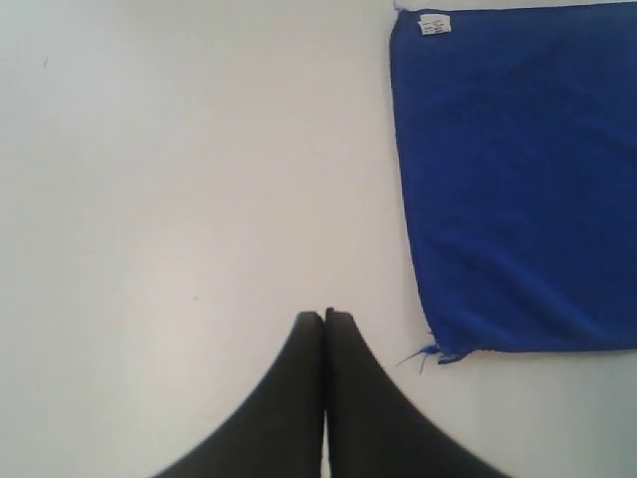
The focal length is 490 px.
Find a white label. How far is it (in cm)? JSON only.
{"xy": [434, 24], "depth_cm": 44.2}
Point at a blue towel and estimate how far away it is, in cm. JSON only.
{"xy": [516, 102], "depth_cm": 41.1}
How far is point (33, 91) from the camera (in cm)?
44.0
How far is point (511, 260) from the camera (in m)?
0.371
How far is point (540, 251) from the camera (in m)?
0.372
